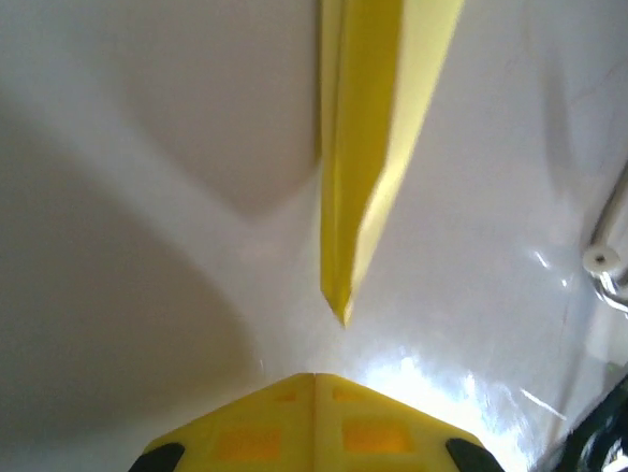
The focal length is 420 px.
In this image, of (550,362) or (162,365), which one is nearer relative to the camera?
(162,365)

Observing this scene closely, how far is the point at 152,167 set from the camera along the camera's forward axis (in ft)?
0.20

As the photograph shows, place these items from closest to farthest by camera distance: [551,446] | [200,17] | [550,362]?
[200,17]
[550,362]
[551,446]

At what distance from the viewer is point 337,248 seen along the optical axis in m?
0.07

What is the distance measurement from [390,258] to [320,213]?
27mm

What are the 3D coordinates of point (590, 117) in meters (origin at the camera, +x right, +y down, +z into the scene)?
(0.094, -0.040, 0.143)

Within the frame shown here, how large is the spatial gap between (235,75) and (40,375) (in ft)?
0.17

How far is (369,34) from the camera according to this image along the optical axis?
0.210ft

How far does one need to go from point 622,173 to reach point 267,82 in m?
0.18

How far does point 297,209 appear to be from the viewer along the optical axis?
0.08 meters

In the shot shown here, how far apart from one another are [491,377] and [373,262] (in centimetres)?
10.0

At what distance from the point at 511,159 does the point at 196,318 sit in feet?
0.32

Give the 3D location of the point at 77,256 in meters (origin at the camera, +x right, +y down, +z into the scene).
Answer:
(-0.033, 0.003, 0.058)

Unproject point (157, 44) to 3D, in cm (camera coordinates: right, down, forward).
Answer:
(-2.1, -2.5, 5.6)

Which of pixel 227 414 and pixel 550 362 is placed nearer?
pixel 227 414

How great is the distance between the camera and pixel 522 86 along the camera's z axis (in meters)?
0.11

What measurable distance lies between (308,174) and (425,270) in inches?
1.99

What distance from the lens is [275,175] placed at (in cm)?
7.4

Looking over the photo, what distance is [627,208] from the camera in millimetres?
197

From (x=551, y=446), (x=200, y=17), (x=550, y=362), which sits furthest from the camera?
(x=551, y=446)

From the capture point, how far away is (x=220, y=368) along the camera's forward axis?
8.1 centimetres

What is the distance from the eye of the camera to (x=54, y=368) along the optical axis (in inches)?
2.42
